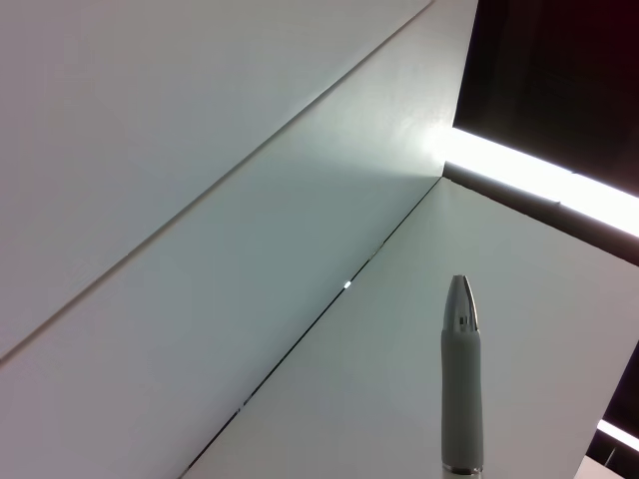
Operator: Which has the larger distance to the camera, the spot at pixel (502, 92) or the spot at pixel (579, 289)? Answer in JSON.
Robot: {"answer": "spot at pixel (502, 92)"}
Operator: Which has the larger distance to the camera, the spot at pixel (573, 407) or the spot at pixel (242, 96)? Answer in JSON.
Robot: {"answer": "spot at pixel (573, 407)"}
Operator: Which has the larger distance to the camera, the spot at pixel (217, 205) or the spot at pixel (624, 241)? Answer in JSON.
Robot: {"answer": "spot at pixel (624, 241)"}
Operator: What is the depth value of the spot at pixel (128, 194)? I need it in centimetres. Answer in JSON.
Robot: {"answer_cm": 45.0}
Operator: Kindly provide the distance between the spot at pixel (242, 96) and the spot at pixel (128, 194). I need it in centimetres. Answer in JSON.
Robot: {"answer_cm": 13.1}
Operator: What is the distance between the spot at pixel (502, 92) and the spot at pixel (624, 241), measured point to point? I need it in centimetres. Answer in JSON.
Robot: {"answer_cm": 95.7}
